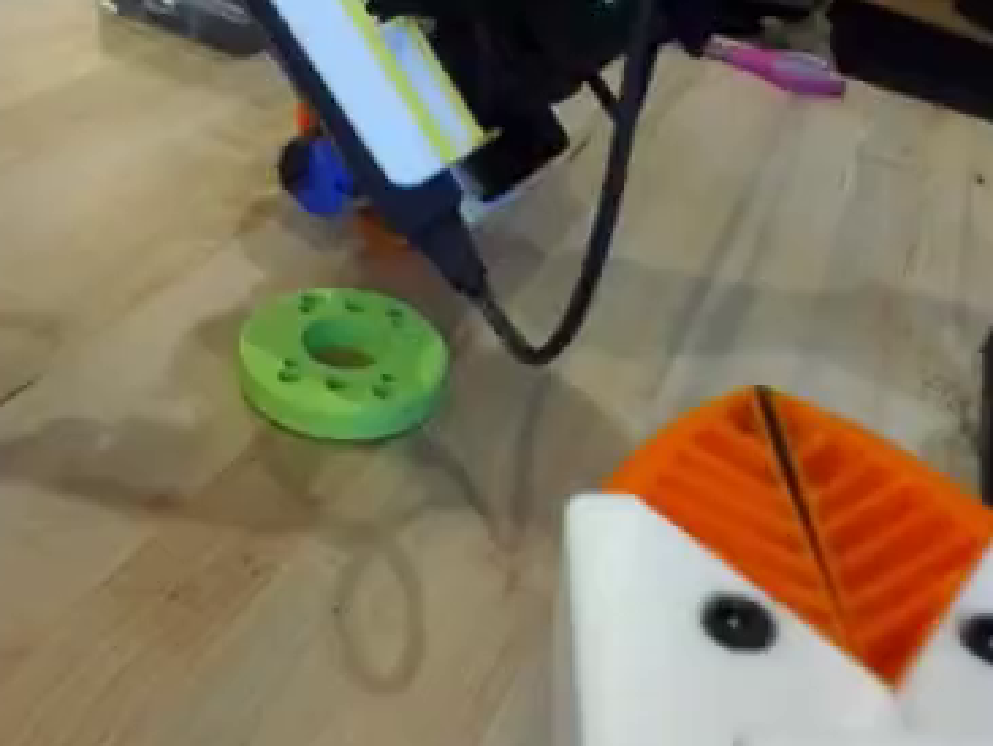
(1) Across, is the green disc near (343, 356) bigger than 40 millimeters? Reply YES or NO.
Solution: YES
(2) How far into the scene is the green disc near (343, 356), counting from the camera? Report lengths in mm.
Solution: 439 millimeters
